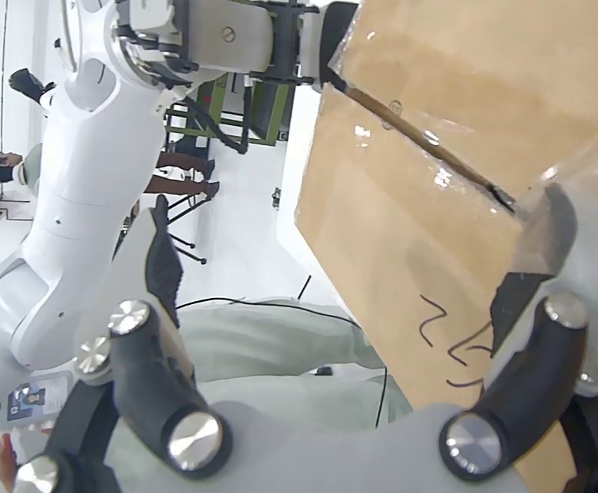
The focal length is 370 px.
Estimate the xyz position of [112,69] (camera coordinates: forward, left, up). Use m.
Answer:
(0.270, 0.141, 0.131)

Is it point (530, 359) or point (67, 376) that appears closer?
point (530, 359)

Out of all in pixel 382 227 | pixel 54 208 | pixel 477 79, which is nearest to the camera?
pixel 477 79

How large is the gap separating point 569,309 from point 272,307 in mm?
869

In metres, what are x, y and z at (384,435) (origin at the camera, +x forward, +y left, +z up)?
(0.064, -0.014, -0.031)

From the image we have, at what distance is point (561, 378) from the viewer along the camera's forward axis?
0.210 feet

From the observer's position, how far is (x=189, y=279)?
3.800 meters

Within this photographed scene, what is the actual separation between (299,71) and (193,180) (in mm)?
3242

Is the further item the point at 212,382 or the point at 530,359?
the point at 212,382

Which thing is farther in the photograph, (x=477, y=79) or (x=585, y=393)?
(x=477, y=79)

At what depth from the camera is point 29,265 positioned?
1.293 ft

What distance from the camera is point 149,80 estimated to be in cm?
26.4

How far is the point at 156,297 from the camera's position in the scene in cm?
9.7

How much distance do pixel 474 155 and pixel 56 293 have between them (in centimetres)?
40.1

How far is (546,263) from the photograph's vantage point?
3.06 inches

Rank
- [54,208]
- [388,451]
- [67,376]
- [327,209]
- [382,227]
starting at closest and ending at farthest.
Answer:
[388,451] < [382,227] < [327,209] < [54,208] < [67,376]

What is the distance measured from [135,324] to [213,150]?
11.231ft

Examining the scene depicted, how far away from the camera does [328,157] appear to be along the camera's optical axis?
0.249 meters

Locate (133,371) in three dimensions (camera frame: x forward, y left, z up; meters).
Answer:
(0.076, 0.031, -0.023)

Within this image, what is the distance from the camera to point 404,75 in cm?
17.7

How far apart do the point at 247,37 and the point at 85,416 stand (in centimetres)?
20.1

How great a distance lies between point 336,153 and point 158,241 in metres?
0.158

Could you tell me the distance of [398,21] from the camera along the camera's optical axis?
0.578 feet
